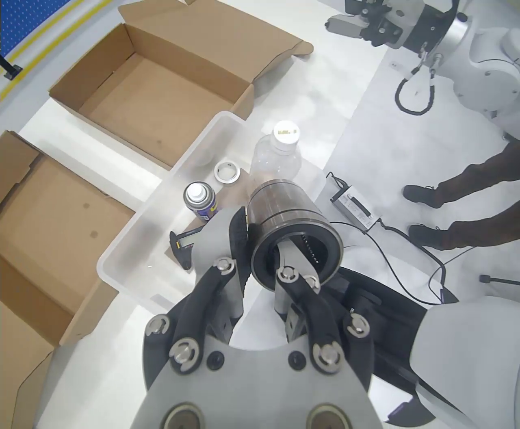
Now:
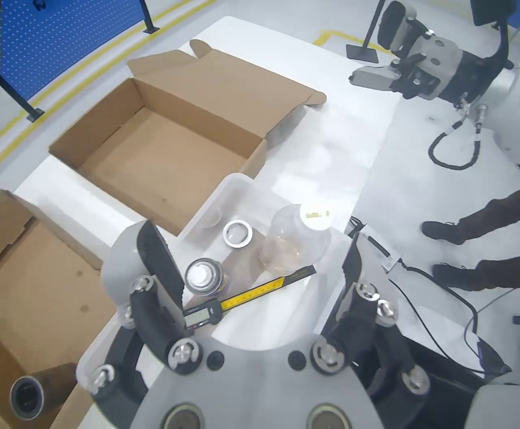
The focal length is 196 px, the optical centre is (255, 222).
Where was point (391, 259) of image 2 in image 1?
[371, 218]
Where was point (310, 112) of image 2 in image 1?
[298, 63]
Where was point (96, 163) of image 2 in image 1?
[93, 107]
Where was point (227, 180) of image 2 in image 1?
[217, 117]
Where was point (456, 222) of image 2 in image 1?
[435, 187]
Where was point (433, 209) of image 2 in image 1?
[416, 174]
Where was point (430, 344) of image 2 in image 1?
[397, 287]
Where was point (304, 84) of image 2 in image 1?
[293, 34]
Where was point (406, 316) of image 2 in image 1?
[377, 263]
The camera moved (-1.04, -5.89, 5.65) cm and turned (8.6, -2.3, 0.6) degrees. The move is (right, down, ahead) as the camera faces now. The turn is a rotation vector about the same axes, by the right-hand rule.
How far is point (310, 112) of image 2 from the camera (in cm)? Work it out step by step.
In image 1: (298, 63)
Lens distortion: too large to triangulate
Depth by eye ≈ 44.4 cm
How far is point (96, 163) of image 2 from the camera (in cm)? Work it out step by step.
In image 1: (93, 107)
Lens distortion: too large to triangulate
Depth by eye ≈ 37.5 cm
